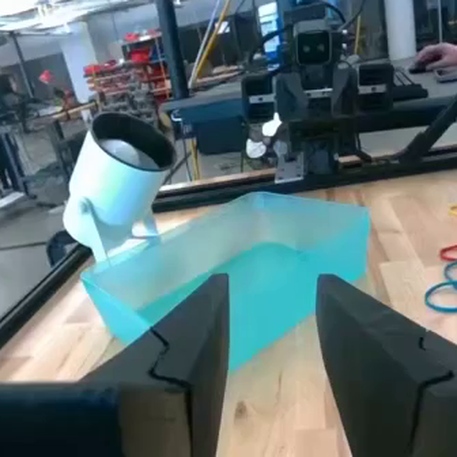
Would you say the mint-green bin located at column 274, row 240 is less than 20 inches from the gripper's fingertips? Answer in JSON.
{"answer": true}
